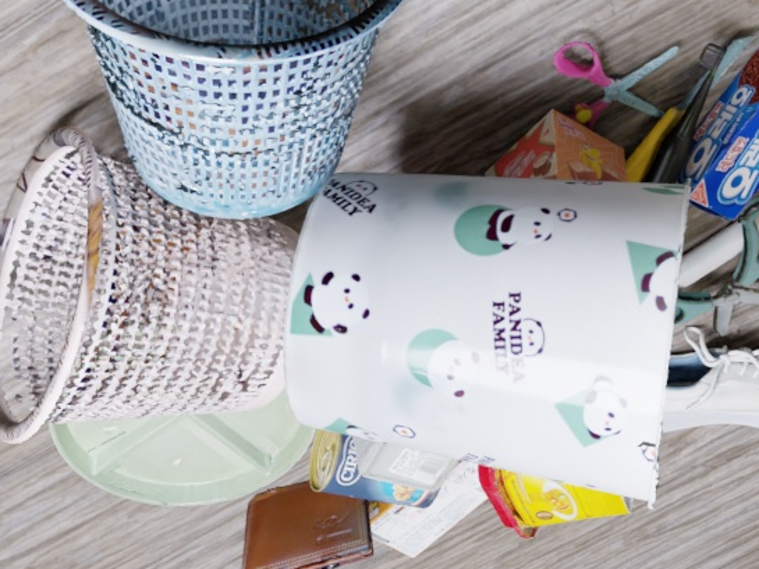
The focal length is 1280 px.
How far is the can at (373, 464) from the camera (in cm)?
118.5
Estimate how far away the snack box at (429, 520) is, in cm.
126.5
